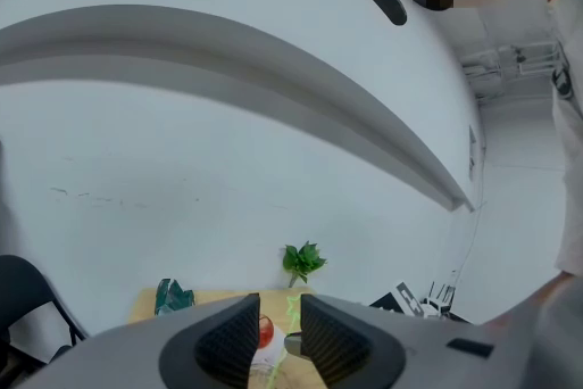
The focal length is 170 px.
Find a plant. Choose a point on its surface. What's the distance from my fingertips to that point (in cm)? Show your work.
Where the fingertips would meet: at (295, 289), depth ≈ 11.0 cm
Plant: at (301, 262), depth ≈ 62.9 cm
Ahead = object depth - fingertip depth = 62.9 - 11.0 = 51.9 cm
Right of the fingertips ≈ 5.9 cm
Down from the fingertips ≈ 14.2 cm
Distance = √(ahead² + right² + down²) = √(51.9² + 5.9² + 14.2²) = 54.1 cm
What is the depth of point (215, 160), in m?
0.489
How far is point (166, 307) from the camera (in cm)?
29.6
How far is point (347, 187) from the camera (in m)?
0.711
